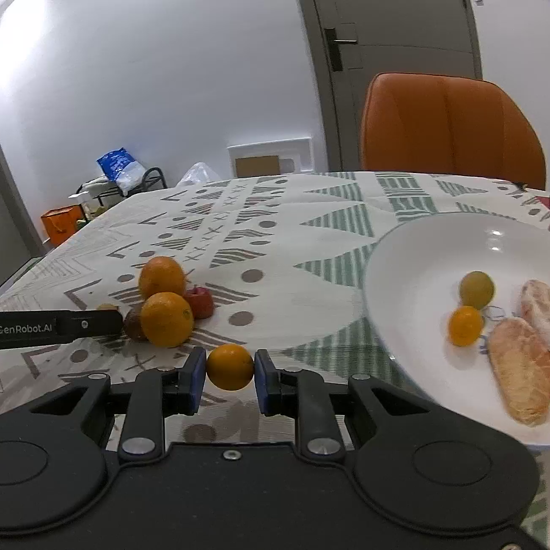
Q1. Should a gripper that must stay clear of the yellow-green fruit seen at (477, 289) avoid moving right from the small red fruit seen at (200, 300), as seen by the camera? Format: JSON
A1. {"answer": "yes"}

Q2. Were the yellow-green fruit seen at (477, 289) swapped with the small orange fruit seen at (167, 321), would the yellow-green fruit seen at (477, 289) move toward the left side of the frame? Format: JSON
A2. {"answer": "yes"}

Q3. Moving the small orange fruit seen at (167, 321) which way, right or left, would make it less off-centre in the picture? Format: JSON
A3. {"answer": "right"}

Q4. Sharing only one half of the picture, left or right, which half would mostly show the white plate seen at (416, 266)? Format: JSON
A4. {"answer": "right"}

